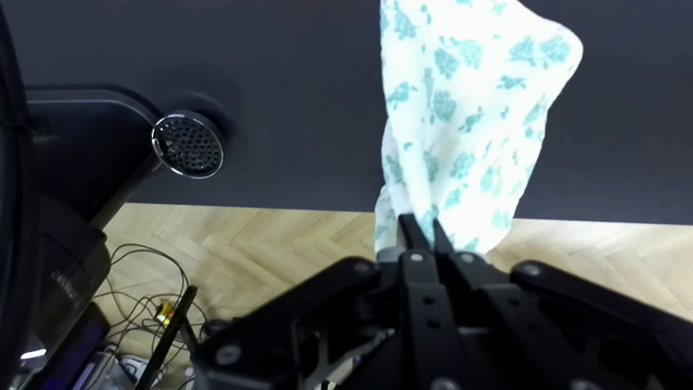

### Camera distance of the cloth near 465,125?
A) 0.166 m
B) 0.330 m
A

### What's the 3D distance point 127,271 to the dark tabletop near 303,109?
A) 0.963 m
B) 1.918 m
B

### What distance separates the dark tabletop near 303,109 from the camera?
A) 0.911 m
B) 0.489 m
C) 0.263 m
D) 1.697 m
B

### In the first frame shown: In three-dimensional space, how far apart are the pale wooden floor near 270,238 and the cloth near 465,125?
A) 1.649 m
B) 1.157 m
A

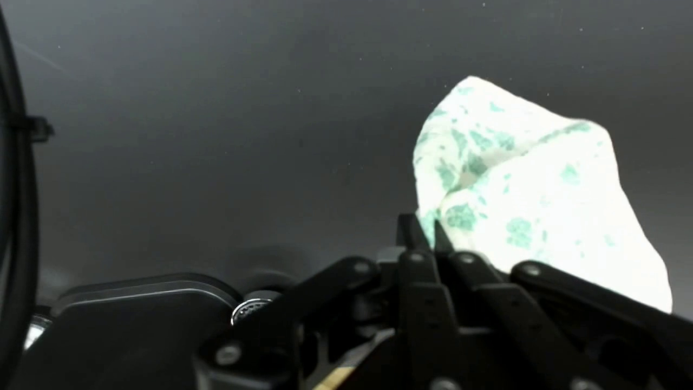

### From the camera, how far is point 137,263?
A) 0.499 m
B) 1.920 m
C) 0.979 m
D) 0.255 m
A

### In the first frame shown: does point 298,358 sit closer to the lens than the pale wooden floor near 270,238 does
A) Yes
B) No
A

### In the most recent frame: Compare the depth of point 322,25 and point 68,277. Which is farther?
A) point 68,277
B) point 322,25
A

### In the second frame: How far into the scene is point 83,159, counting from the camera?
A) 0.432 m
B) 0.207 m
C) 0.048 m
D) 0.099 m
A

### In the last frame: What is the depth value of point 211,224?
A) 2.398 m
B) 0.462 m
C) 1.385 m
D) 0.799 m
B

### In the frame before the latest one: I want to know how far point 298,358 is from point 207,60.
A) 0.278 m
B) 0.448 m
B

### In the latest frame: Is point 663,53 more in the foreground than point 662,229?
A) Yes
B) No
A

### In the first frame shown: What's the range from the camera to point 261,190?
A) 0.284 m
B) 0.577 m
B

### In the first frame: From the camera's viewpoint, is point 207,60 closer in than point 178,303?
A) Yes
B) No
A

